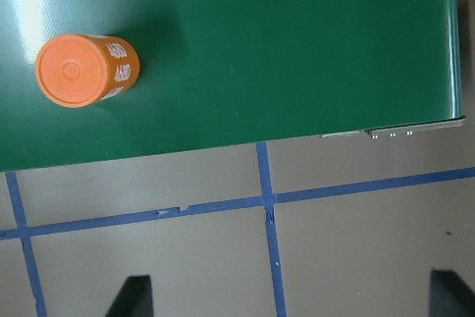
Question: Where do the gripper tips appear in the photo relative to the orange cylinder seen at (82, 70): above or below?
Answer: below

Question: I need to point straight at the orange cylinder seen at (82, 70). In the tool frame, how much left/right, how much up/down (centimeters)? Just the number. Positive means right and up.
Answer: -12.2, 7.4

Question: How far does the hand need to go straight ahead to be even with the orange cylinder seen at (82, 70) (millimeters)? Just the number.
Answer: 141

